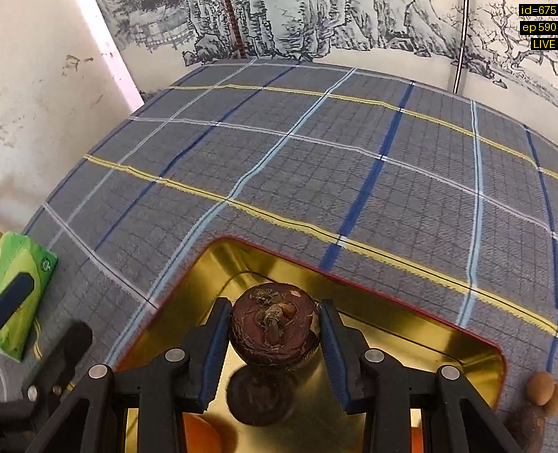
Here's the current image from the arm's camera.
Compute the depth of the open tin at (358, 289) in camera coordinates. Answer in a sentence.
The estimated depth of the open tin at (358, 289) from the camera is 11.8 cm.
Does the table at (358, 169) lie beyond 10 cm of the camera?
yes
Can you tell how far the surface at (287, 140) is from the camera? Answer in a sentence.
The z-distance from the camera to the surface at (287, 140) is 27.4 cm.
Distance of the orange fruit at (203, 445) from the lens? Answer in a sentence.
The orange fruit at (203, 445) is at a depth of 9.6 cm.
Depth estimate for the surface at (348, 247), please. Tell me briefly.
The depth of the surface at (348, 247) is 18.6 cm.
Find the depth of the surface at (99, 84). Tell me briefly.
The surface at (99, 84) sits 70.1 cm from the camera.
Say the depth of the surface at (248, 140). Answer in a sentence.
The estimated depth of the surface at (248, 140) from the camera is 28.4 cm.
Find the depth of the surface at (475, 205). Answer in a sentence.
The photo places the surface at (475, 205) at a depth of 19.0 cm.
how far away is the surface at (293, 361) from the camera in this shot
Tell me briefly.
The surface at (293, 361) sits 9.5 cm from the camera.
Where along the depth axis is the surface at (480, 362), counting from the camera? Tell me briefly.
The depth at the surface at (480, 362) is 9.3 cm.
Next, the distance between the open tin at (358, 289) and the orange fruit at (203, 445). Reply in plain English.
Straight-line distance, the open tin at (358, 289) to the orange fruit at (203, 445): 11.4 cm.
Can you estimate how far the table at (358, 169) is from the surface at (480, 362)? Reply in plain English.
Straight-line distance, the surface at (480, 362) to the table at (358, 169): 18.8 cm.
